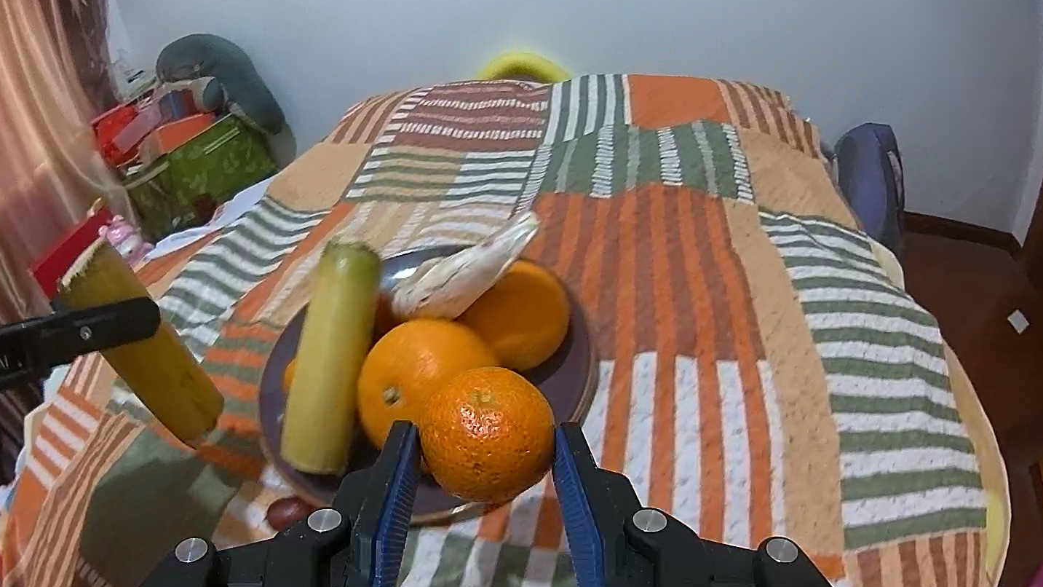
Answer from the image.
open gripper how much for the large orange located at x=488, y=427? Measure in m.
It's about 0.033 meters across.
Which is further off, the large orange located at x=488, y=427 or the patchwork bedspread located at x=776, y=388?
The patchwork bedspread is the more distant one.
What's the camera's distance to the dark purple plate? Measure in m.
Looks like 0.195 meters.
